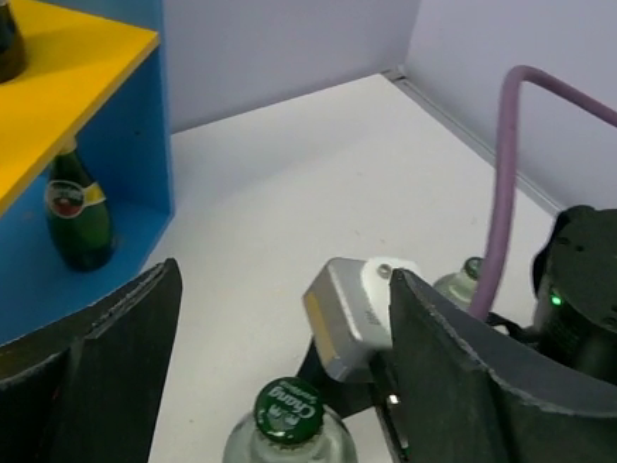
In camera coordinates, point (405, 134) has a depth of 93 cm.
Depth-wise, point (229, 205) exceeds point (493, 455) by 70 cm.
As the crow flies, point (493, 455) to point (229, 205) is 72 cm.
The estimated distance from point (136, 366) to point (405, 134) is 86 cm.
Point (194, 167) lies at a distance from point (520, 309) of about 49 cm.
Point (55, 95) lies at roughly 45 cm from the camera.
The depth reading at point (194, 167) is 81 cm.
